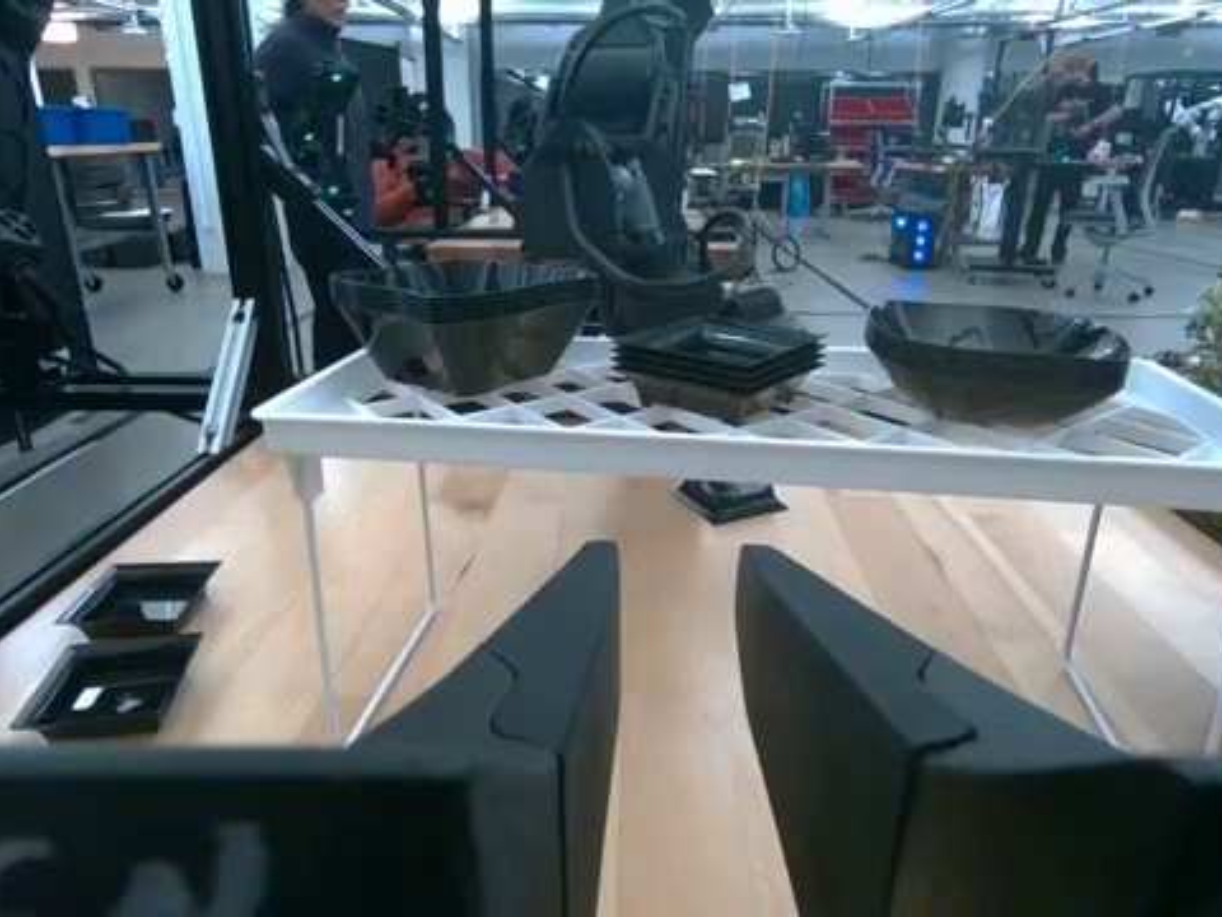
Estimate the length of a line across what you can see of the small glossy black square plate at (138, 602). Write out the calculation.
Physical size ≈ 6.3 cm
Opposite edges: (75, 601), (199, 601)
Size in pixels = 199 − 75 = 124 px
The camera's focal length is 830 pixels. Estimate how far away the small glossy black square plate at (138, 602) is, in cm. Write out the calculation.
Distance = focal length × physical size / size in pixels = 830 × 6.3 / 124 = 42.2 cm
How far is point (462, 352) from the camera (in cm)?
32.3
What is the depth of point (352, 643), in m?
0.42
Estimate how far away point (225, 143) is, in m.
0.66
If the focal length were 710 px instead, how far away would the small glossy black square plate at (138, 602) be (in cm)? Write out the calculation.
Distance = focal length × physical size / size in pixels = 710 × 6.3 / 124 = 36.1 cm
